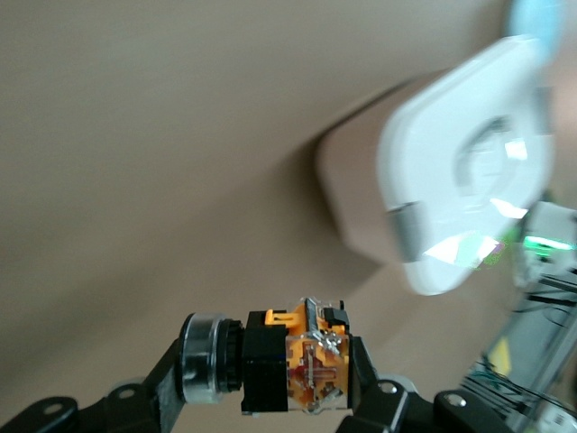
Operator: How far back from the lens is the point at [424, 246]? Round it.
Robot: 38 centimeters
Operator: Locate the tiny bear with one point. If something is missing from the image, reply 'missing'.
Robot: missing
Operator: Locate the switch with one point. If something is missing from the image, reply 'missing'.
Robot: [297, 361]
